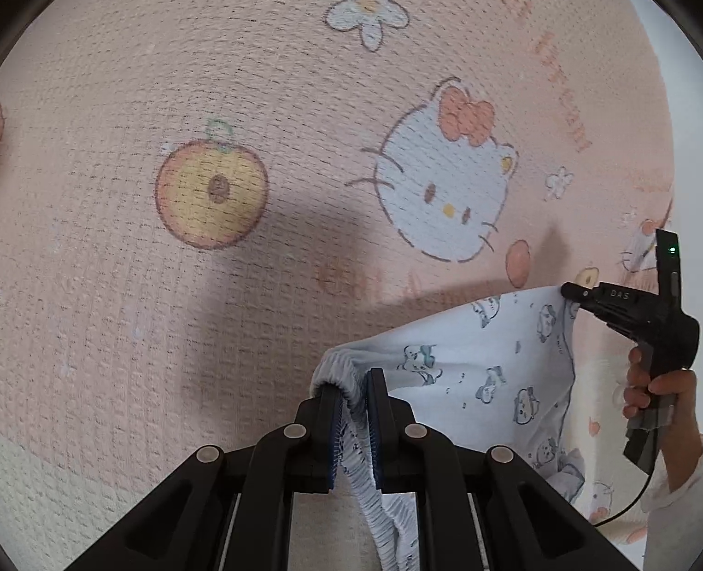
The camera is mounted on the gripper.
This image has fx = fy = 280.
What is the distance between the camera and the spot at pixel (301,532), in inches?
Approx. 4.4 in.
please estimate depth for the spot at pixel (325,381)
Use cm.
Approx. 10.4 cm.
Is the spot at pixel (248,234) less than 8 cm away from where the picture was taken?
No.
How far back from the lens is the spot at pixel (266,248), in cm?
Approx. 15.7 cm.
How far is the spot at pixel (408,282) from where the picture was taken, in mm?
Approx. 218 mm.
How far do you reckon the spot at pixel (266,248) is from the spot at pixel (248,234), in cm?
Approx. 1.4 cm.
